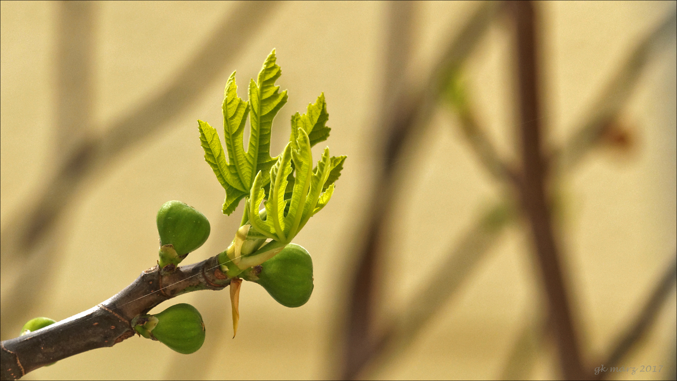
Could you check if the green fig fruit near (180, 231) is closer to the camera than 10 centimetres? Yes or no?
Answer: No
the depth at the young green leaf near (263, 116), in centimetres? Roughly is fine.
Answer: 20 centimetres
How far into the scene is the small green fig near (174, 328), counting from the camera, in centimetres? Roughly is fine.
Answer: 20 centimetres
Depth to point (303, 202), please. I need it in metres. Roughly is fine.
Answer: 0.18 metres
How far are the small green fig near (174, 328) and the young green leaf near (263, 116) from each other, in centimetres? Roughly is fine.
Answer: 7 centimetres
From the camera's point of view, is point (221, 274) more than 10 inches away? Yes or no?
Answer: No
